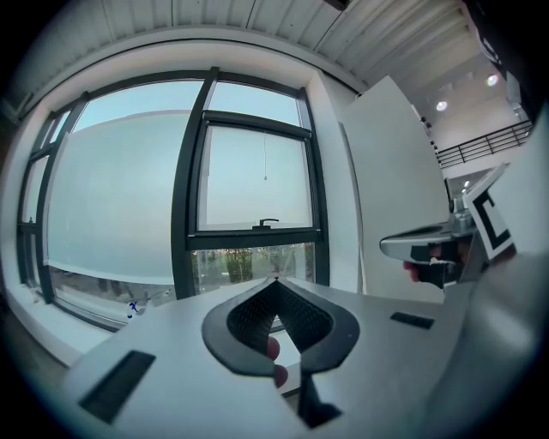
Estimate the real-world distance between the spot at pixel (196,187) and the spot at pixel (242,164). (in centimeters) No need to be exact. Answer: About 35 centimeters.
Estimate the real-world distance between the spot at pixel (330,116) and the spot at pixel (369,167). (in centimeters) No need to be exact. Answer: About 55 centimeters.
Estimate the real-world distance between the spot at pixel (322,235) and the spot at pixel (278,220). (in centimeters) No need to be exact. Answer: About 34 centimeters.
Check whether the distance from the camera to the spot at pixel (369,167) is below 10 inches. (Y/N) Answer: N
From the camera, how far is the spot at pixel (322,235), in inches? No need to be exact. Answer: I'd say 35 inches.
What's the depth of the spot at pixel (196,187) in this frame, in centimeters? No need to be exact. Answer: I'd say 64 centimeters.
